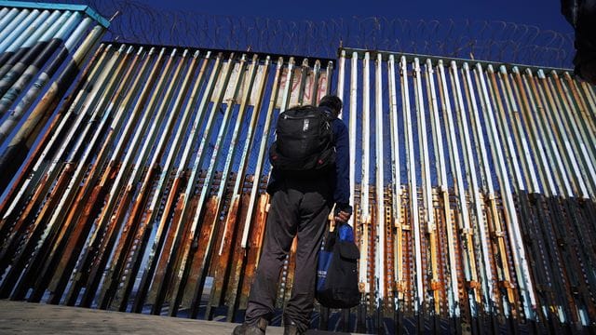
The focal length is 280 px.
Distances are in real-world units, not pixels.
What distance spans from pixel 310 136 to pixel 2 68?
5266mm

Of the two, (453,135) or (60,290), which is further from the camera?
(453,135)

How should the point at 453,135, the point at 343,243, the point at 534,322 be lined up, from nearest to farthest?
the point at 343,243, the point at 534,322, the point at 453,135

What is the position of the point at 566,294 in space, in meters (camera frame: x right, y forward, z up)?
(3.46, 3.65, -1.64)

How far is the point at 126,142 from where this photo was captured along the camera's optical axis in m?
4.50

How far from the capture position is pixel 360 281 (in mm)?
3543

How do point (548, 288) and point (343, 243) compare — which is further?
point (548, 288)

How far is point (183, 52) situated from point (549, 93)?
22.1 feet

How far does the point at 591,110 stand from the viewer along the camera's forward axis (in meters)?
5.01

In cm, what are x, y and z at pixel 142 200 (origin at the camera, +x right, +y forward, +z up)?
(-222, 407, -47)

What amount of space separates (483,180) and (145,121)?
5331 mm

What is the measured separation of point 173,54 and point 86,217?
314 cm

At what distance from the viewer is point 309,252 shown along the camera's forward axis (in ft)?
6.69

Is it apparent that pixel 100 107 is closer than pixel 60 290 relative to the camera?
No

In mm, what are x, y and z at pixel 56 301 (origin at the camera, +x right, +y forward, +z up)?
(-2996, 3514, -1657)

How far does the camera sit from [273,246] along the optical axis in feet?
6.82

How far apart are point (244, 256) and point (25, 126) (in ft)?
12.6

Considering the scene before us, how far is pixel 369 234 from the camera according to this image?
386 cm

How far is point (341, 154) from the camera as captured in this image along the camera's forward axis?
2.23m

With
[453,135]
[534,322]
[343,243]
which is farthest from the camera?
[453,135]

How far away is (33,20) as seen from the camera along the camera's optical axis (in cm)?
513

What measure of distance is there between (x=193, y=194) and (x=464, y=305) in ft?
12.5

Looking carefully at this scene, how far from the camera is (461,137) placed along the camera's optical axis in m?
4.45
